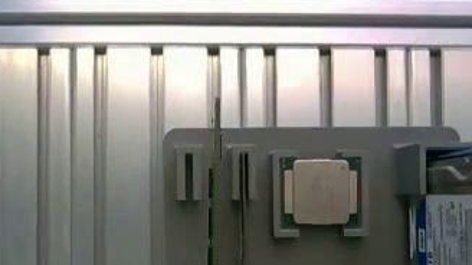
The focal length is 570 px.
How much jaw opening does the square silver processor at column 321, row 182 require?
Around 3.9 centimeters
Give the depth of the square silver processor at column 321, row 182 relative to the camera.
Around 37.8 centimeters
